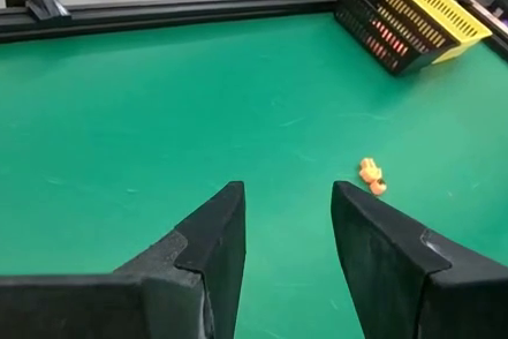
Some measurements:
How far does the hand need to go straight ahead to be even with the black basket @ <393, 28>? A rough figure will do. 378 mm.
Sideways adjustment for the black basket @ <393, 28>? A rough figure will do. Right: 158 mm.
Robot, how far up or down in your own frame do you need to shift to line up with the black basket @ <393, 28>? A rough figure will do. Up: 22 mm.
